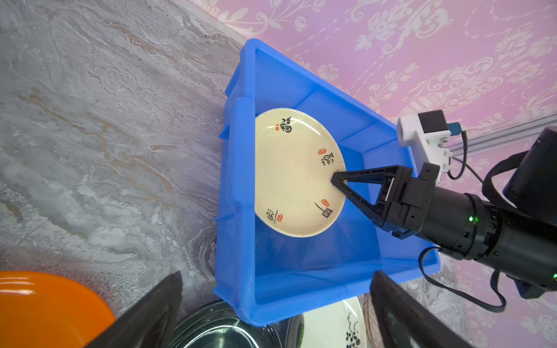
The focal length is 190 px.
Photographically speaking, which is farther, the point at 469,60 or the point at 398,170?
the point at 469,60

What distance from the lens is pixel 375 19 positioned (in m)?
0.334

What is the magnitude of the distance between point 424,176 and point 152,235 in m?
0.271

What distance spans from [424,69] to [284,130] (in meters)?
0.379

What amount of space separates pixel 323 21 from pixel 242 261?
1.239ft

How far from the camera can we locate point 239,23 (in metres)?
0.347

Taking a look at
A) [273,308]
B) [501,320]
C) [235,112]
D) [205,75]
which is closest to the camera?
[273,308]

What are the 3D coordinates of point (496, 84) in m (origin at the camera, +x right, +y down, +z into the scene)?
(0.507, -0.187, 0.448)

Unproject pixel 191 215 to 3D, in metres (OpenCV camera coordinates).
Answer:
(-0.093, 0.046, 0.215)

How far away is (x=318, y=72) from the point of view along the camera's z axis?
0.433 meters

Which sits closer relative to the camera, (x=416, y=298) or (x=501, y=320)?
(x=416, y=298)

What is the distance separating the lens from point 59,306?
13.7 cm

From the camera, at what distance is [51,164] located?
0.163 m

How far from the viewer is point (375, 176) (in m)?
0.244

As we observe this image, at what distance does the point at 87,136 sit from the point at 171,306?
18.3 centimetres

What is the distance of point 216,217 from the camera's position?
8.61 inches

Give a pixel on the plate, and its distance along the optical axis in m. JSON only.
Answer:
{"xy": [294, 174], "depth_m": 0.257}

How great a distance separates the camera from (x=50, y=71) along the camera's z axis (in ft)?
0.587
